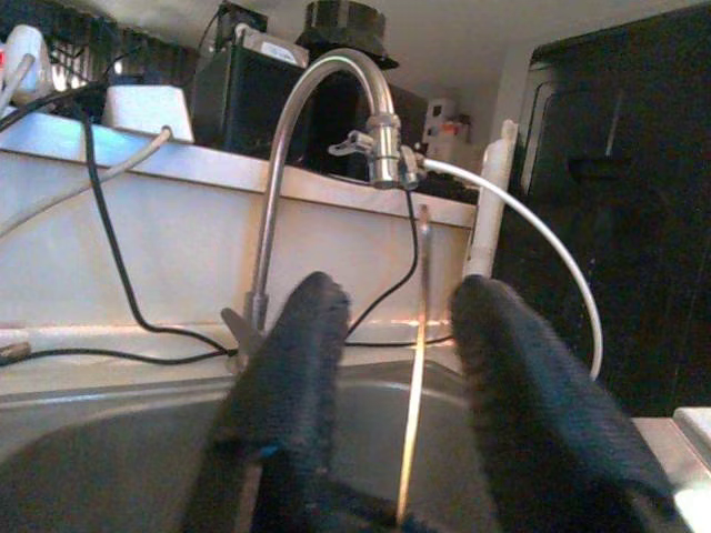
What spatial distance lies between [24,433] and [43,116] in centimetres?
26.2

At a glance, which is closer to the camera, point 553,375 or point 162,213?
point 553,375

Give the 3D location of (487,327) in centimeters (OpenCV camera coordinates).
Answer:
(2.3, 1.0, 8.2)

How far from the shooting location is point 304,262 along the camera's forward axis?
59.6cm

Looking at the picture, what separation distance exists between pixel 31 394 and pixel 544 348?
0.446 metres

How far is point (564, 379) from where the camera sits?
0.065m

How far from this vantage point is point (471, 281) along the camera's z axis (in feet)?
0.329

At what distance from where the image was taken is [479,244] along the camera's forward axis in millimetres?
650

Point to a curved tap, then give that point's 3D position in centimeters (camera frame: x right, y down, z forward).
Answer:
[341,59], at (-1.6, -18.6, 39.0)

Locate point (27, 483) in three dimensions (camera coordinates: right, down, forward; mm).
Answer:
(-241, 153, 327)

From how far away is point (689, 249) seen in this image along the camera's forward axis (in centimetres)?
43.7

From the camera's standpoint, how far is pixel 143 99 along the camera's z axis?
0.414 metres

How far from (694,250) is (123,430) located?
1.833ft

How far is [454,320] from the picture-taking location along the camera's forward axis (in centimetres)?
9.9

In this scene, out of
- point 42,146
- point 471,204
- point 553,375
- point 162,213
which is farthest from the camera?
point 471,204

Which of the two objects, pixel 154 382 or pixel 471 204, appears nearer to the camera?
pixel 154 382

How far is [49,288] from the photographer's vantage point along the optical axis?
0.431 metres

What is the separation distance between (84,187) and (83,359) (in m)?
0.181
